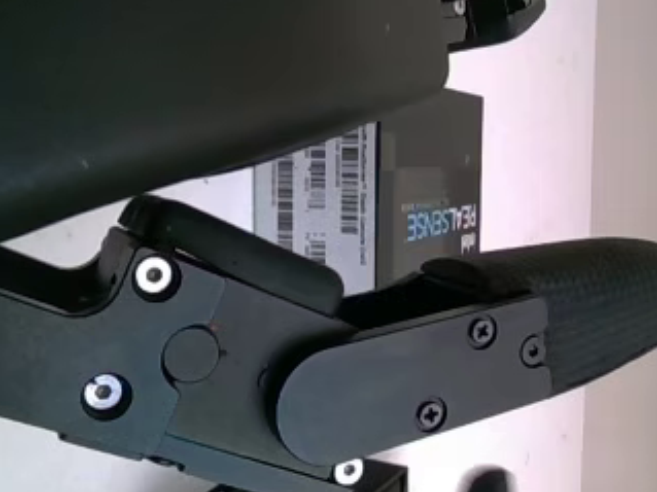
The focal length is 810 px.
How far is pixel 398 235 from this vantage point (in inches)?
5.63

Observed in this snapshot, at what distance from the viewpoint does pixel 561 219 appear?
1.023ft

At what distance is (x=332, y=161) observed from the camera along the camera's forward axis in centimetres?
13.8

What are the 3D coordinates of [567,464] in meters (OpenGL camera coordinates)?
(0.104, -0.095, -0.344)

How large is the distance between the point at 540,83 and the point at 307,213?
0.166m

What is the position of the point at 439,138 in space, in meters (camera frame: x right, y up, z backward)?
(0.021, 0.020, -0.151)

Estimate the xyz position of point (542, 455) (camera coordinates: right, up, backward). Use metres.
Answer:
(0.084, -0.083, -0.311)

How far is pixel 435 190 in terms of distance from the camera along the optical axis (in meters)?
0.152

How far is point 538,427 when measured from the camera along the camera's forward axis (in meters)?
0.305

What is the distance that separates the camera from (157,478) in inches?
5.25

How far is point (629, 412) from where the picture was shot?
353 millimetres

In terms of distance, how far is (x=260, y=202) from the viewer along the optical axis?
146 mm

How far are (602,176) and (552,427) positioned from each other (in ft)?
0.357

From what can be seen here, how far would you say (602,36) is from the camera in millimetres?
331

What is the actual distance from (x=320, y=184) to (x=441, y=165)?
0.088 ft
